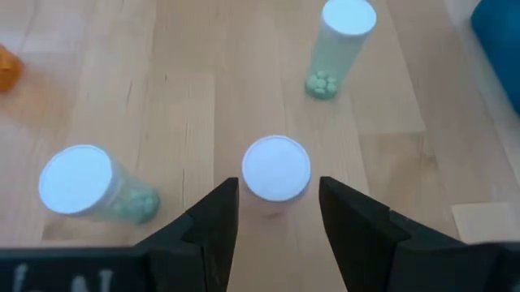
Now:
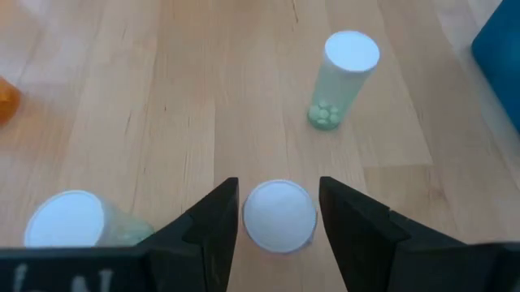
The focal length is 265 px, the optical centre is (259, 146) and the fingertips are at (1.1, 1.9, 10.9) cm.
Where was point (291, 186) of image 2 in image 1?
[288, 141]
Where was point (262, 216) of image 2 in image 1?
[259, 171]
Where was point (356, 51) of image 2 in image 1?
[353, 13]
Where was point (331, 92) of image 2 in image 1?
[328, 59]
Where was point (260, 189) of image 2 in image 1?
[257, 145]
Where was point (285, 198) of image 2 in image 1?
[281, 153]
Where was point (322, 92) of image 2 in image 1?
[320, 59]
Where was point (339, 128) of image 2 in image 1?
[336, 97]
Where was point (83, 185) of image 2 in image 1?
[91, 143]
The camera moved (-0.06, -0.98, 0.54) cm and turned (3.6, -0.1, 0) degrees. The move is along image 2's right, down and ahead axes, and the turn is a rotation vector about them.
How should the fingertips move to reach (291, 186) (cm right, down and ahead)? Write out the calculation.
Match in image 1: (288, 141)
Lens distortion: small
Without the rotation = (288, 141) rotated by (-3.6, 0.1, 0) degrees = (288, 158)
Disparity in y = 158 − 186 = -28 px
Pixels from centre = 158 − 146 = 12 px
Depth = (focal length × move down − pixels from centre × move ahead) / disparity = (265 × (-0.98) − 12 × 0.54) / (-28) = (-259.7 − 6.48) / (-28) = -266.18 / (-28) = 9.5 cm
Right of the camera = (x − centre x) × depth / focal length = (291 − 259) × 9.5 / 265 = 1.1 cm
Down from the camera = (y − centre y) × depth / focal length = (186 − 146) × 9.5 / 265 = 1.4 cm
From the fingertips = (right, down, depth) − fingertips = (1.1, 1.4, 9.5) − (1.1, 1.9, 10.9) = (0.0, -0.5, -1.4) cm
Between the fingers? yes
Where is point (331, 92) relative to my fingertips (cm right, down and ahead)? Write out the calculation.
Match in image 1: (328, 59)
Lens distortion: small
Without the rotation = (328, 59) rotated by (-3.6, 0.1, 0) degrees = (327, 77)
Disparity in y = 77 − 92 = -15 px
Pixels from centre = 77 − 146 = -69 px
Depth = (focal length × move down − pixels from centre × move ahead) / disparity = (265 × (-0.98) − (-69) × 0.54) / (-15) = (-259.7 − (-37.26)) / (-15) = -222.44 / (-15) = 14.8 cm
Right of the camera = (x − centre x) × depth / focal length = (331 − 259) × 14.8 / 265 = 4.0 cm
Down from the camera = (y − centre y) × depth / focal length = (92 − 146) × 14.8 / 265 = -3.0 cm
From the fingertips = (right, down, depth) − fingertips = (4.0, -3.0, 14.8) − (1.1, 1.9, 10.9) = (2.9, -4.9, 3.9) cm
Between the fingers? no
